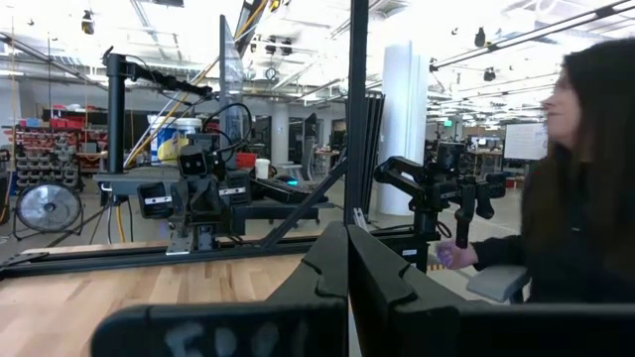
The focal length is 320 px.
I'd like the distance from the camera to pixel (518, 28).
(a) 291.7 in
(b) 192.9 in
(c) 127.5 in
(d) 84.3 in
c
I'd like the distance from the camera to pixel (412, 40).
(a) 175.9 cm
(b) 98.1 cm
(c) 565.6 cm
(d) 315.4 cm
d
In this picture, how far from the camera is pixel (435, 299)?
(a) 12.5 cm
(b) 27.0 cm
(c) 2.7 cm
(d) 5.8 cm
d
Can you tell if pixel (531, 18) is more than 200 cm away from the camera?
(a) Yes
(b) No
a
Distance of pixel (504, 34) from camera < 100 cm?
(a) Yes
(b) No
b
